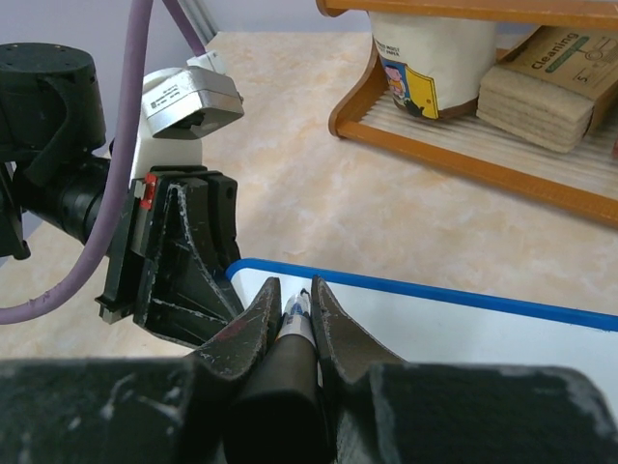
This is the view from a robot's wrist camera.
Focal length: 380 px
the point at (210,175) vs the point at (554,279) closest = the point at (210,175)
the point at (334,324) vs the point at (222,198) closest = the point at (334,324)
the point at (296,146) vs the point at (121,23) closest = the point at (296,146)
